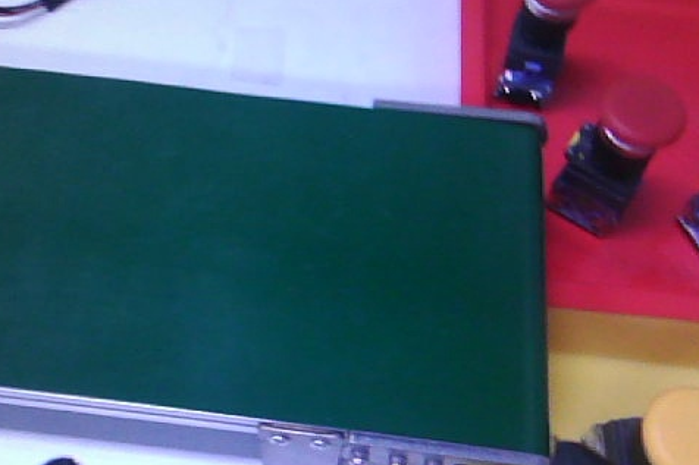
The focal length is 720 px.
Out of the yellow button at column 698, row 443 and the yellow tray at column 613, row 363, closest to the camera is the yellow button.
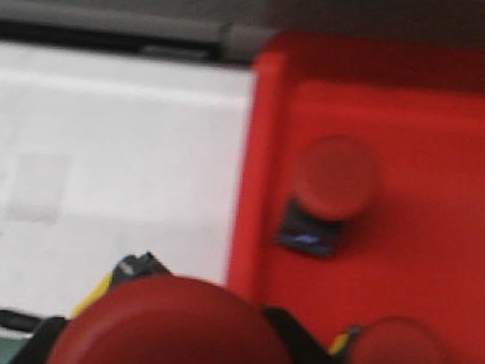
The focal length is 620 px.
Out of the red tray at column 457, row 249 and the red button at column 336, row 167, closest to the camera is the red button.
